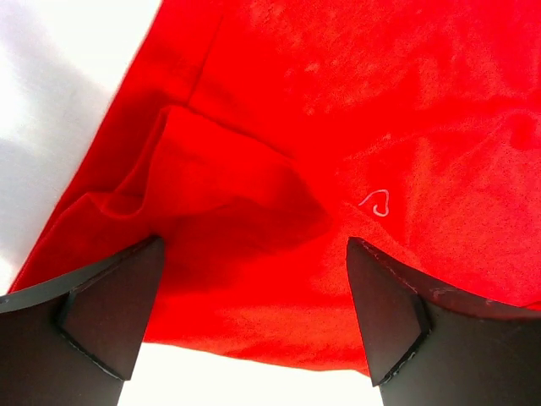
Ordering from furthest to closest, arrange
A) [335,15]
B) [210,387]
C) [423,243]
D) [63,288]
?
[210,387]
[423,243]
[335,15]
[63,288]

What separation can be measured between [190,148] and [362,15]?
8.2 centimetres

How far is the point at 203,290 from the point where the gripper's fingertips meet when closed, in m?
0.035

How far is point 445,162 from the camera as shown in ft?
0.584

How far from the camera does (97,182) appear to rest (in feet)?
0.418

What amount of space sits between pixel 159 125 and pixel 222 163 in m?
0.028

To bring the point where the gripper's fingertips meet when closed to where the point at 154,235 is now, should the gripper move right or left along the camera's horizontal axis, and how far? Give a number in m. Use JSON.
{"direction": "left", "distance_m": 0.042}

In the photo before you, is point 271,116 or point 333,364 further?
point 333,364

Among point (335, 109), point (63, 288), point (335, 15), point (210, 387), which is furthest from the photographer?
point (210, 387)

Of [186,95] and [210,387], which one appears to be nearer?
[186,95]

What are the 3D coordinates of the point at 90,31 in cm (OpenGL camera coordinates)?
(-5.3, 5.3, -9.9)

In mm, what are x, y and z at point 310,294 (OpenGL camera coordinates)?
(25, -48, -180)

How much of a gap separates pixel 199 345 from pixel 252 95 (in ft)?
0.421

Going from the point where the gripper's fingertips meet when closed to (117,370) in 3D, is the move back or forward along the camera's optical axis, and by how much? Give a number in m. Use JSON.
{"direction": "back", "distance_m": 0.043}

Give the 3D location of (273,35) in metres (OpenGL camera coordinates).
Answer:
(0.003, 0.061, -0.119)

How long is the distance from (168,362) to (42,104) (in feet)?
0.528

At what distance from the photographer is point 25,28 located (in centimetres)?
9.5

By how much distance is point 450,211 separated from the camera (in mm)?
198

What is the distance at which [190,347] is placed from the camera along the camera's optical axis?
0.570ft

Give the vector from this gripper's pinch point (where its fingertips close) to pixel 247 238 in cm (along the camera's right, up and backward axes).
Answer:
(-0.3, 0.1, -0.9)

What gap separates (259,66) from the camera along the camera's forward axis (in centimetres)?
12.4

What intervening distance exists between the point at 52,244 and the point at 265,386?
192 mm

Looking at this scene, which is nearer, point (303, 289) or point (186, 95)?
point (186, 95)

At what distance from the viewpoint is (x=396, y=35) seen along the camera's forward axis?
0.133m

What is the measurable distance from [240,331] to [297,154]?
0.099 meters

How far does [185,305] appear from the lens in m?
0.160

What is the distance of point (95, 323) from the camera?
0.093 meters
